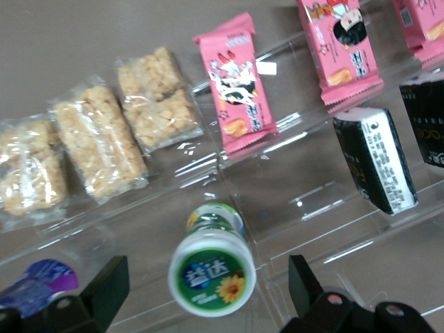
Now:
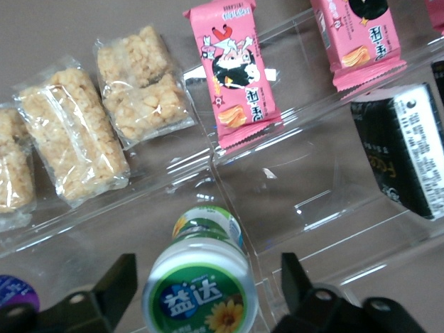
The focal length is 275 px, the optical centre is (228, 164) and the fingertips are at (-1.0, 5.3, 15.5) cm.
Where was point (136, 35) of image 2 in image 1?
[152, 55]
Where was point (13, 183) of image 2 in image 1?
[51, 184]
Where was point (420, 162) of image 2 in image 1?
[382, 171]
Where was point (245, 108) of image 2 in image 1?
[246, 121]
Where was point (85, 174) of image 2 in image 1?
[111, 176]
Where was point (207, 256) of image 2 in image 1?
[217, 242]
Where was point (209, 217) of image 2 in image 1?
[217, 212]
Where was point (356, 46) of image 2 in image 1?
[340, 68]
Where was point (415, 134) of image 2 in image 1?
[378, 149]
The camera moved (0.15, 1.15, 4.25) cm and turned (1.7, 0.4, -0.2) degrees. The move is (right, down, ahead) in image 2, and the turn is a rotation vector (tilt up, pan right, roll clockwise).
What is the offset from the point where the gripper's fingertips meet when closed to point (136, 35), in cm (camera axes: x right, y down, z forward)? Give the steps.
Same point in image 1: (152, 55)
Lens distortion: small
Without the rotation = (152, 55) rotated by (-1.7, -0.4, 0.2) degrees = (151, 64)
Disparity in y = 64 - 35 = 29 px
Pixels from centre = 64 - 164 = -100 px
Depth = (focal length * move down - pixels from centre * move ahead) / disparity = (275 * 1.15 - (-100) * 4.25) / 29 = (316.25 - (-425)) / 29 = 741.25 / 29 = 25.6 cm
Right of the camera = (x - centre x) * depth / focal length = (136 - 228) * 25.6 / 275 = -8.6 cm
Down from the camera = (y - centre y) * depth / focal length = (35 - 164) * 25.6 / 275 = -12.0 cm
Offset = (right, down, depth) - fingertips = (-8.6, -12.0, 25.6) - (-1.0, 5.3, 15.5) = (-7.6, -17.3, 10.1) cm
Would closing now pinch that exact spot? no
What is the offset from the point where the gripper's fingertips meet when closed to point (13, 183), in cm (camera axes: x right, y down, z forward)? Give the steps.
Same point in image 1: (51, 184)
Lens distortion: small
Without the rotation = (51, 184) rotated by (-1.7, -0.4, 0.2) degrees = (48, 192)
Disparity in x = 48 - 13 = 35 px
Pixels from centre = 48 - 228 = -180 px
Depth = (focal length * move right - pixels from centre * move ahead) / disparity = (275 * 0.15 - (-180) * 4.25) / 35 = (41.25 - (-765)) / 35 = 806.25 / 35 = 23.0 cm
Right of the camera ~ -18.3 cm
Down from the camera ~ 1.6 cm
Offset = (right, down, depth) - fingertips = (-18.3, 1.6, 23.0) - (-1.0, 5.3, 15.5) = (-17.3, -3.7, 7.5) cm
Would closing now pinch that exact spot? no
